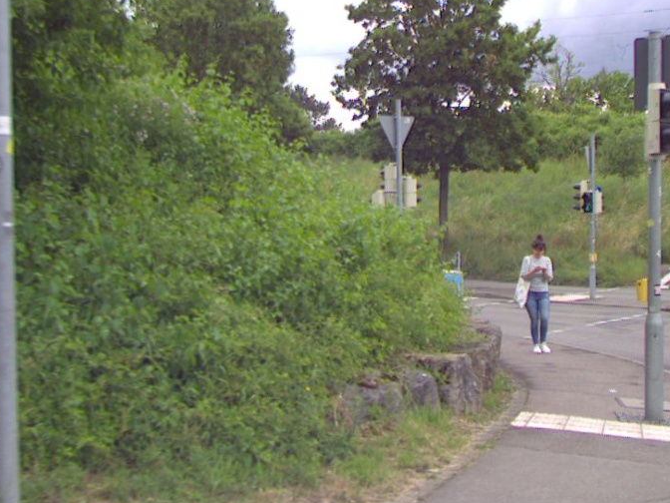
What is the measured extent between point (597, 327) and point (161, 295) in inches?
567

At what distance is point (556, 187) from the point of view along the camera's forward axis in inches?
1890

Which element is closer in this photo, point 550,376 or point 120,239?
point 120,239

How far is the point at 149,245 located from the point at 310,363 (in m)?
1.35

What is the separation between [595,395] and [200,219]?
472 centimetres

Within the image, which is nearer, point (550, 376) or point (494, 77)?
point (550, 376)

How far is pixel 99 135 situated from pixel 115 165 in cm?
50

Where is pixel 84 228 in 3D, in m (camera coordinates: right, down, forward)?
(-1.66, -0.15, 6.46)

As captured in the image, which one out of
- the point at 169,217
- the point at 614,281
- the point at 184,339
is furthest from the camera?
the point at 614,281

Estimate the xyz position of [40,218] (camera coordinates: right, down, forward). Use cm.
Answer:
(-182, -20, 602)

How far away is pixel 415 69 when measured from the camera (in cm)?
3545

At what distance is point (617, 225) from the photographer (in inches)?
1592

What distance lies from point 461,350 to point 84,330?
3.82m

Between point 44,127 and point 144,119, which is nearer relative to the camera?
point 44,127

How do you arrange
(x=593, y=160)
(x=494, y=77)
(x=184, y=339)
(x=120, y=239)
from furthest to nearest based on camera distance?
(x=494, y=77) → (x=593, y=160) → (x=120, y=239) → (x=184, y=339)

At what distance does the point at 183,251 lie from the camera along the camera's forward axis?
679cm

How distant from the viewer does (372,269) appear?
8.27 m

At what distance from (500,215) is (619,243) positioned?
371 inches

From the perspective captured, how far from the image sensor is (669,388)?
10823mm

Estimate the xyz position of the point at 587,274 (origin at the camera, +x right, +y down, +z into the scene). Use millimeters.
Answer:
(8353, 725, 33231)

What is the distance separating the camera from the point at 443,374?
26.0 feet

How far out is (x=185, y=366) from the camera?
5827 millimetres

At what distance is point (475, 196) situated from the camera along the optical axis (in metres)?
47.9
